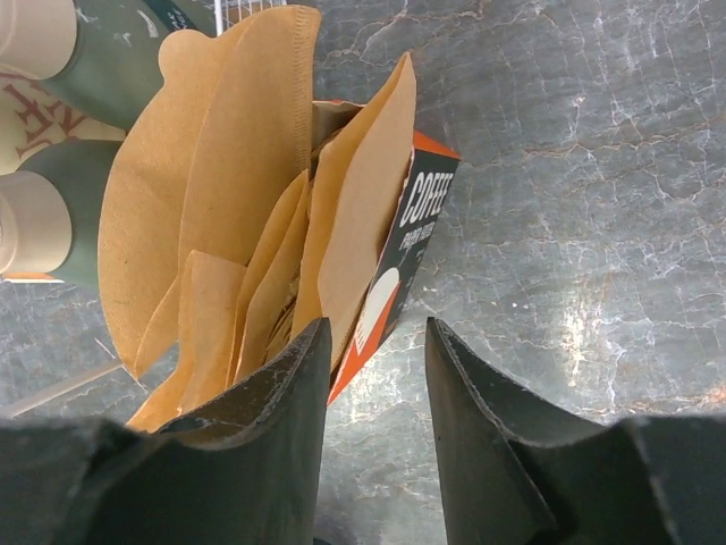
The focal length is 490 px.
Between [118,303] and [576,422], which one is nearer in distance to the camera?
[576,422]

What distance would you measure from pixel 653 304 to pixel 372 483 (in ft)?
0.80

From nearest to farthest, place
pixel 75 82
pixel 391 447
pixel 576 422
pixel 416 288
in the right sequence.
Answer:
pixel 576 422, pixel 75 82, pixel 416 288, pixel 391 447

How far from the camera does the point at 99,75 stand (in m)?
0.22

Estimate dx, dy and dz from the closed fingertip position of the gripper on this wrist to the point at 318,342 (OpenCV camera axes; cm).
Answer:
(-1.6, 0.0, -2.5)

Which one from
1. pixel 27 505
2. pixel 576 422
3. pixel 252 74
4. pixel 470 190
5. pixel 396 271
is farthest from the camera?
pixel 470 190

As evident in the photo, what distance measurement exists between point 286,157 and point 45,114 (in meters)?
0.21

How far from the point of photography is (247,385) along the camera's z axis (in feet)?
0.31

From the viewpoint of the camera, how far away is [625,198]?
289 mm

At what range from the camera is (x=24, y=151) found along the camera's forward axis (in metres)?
0.30

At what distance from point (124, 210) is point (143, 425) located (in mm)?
69

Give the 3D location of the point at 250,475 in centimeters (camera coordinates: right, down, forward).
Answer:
(-1.3, 2.4, 5.9)

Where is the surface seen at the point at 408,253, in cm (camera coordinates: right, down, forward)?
(2.7, -1.1, 28.1)

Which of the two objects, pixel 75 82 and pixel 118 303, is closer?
pixel 118 303

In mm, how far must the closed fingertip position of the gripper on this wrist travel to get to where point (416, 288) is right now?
195

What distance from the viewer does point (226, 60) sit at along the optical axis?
0.516ft

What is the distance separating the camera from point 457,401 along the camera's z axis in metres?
0.09

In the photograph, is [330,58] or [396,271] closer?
[396,271]

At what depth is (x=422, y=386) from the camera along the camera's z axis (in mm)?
354

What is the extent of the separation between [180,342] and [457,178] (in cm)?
22.6

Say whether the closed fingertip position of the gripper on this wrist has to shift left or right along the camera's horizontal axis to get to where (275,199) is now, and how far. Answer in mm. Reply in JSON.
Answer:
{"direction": "left", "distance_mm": 38}

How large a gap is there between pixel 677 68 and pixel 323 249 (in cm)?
24.8

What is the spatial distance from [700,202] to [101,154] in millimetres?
334

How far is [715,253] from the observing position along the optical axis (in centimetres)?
27.9

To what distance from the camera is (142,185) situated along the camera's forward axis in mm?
164

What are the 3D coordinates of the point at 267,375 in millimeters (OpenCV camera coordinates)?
(-19, 21, 100)

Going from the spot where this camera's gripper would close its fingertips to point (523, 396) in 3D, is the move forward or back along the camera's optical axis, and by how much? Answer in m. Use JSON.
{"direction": "back", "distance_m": 0.063}
